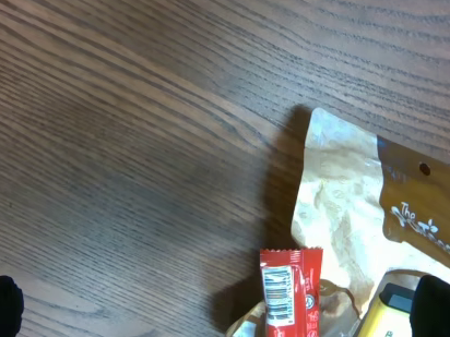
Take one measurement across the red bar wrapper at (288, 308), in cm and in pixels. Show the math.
Real size ≈ 2.8 cm
Opposite edges: (267, 308), (318, 308)
Apparent size = 318 − 267 = 51 px
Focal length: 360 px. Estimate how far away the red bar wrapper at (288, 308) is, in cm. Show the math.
Depth = focal length × real size / apparent size = 360 × 2.8 / 51 = 19.8 cm
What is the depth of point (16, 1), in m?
0.20
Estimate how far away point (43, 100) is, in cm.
20.9
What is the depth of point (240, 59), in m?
0.21
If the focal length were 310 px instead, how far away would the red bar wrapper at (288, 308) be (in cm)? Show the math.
Depth = focal length × real size / apparent size = 310 × 2.8 / 51 = 17.0 cm
